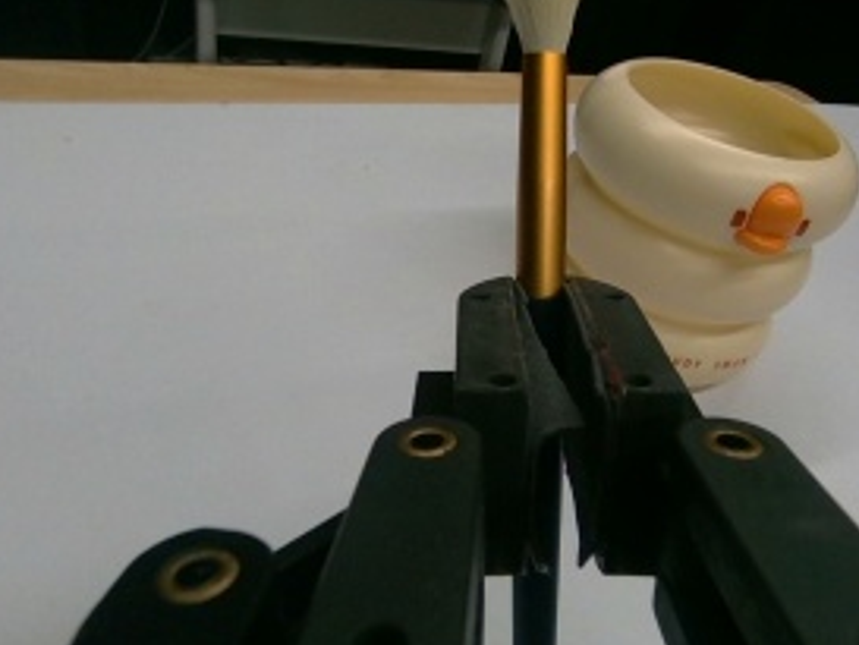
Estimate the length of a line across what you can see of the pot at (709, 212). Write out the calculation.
True size: about 10.3 cm
Opposite edges: (591, 84), (798, 291)
Size in the image = sqrt((798 - 591)^2 + (291 - 84)^2) = 293 px
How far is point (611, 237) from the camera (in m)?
0.235
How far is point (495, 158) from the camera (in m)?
0.390
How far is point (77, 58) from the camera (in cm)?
136.0
